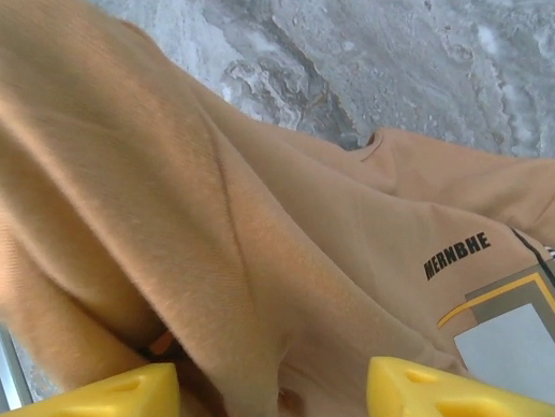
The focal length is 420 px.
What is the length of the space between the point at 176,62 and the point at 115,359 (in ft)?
1.210

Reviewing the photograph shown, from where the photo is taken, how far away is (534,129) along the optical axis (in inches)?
12.25

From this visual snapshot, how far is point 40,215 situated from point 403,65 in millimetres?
347

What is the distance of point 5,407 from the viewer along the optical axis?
28.4cm

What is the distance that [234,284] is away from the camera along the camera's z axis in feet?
0.285

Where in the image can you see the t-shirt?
[244,231]

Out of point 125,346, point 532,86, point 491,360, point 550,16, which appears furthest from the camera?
point 550,16

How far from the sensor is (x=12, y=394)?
0.286 metres

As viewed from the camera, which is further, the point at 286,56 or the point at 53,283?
the point at 286,56

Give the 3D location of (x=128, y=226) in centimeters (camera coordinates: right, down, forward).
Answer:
(-2.4, 0.3, 6.8)

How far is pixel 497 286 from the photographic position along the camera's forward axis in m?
0.214

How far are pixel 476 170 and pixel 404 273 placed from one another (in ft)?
0.375

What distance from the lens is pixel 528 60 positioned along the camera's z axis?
0.338 metres

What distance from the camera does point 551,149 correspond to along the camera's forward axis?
302mm

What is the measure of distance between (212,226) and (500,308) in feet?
0.612

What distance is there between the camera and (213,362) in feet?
0.269

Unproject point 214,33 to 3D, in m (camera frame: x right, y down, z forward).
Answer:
(-0.062, -0.171, 0.413)

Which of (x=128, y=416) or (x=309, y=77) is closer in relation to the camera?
(x=128, y=416)
